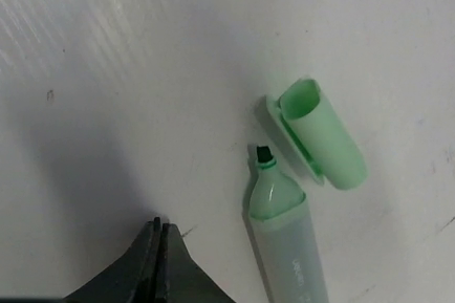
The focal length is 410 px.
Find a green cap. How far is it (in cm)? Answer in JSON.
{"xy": [302, 112], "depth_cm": 13.5}
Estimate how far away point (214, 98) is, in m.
0.142
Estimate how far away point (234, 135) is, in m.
0.150
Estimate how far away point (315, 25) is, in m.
0.145
